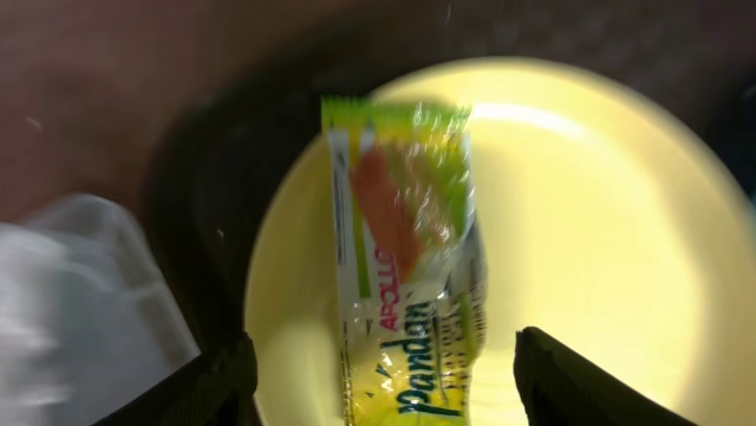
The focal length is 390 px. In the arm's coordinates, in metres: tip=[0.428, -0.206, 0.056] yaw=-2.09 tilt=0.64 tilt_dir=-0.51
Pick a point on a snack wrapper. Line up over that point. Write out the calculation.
Snack wrapper: at (410, 264)
Spot straight below the gripper: (379, 330)
Offset right in the picture ~ 0.012 m
Offset up in the picture ~ 0.024 m
Picture right, in the arm's axes = (cos(yaw), sin(yaw)) = (cos(-2.09), sin(-2.09)) = (-0.496, -0.868)
Picture up, in the arm's axes = (-sin(yaw), cos(yaw)) = (0.868, -0.496)
Move = offset right * picture right + offset up * picture up = 0.012 * (-0.496, -0.868) + 0.024 * (0.868, -0.496) = (0.015, -0.022) m
Target = tip + move = (0.428, -0.206) + (0.015, -0.022) = (0.443, -0.228) m
Length of the move = sqrt(0.015**2 + (-0.022)**2) = 0.027 m
Lined up already (within 0.02 m)? 0.027 >= 0.02, so no
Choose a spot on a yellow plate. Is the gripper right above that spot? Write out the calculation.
Yellow plate: at (612, 207)
Spot straight below the gripper: (379, 330)
Offset right in the picture ~ 0.095 m
Offset up in the picture ~ 0.047 m
Picture right, in the arm's axes = (cos(yaw), sin(yaw)) = (cos(-2.09), sin(-2.09)) = (-0.496, -0.868)
Picture up, in the arm's axes = (-sin(yaw), cos(yaw)) = (0.868, -0.496)
Move = offset right * picture right + offset up * picture up = 0.095 * (-0.496, -0.868) + 0.047 * (0.868, -0.496) = (-0.006, -0.106) m
Target = tip + move = (0.428, -0.206) + (-0.006, -0.106) = (0.422, -0.312) m
Length of the move = sqrt((-0.006)**2 + (-0.106)**2) = 0.106 m
Lined up (within 0.02 m)? 0.106 >= 0.02, so no
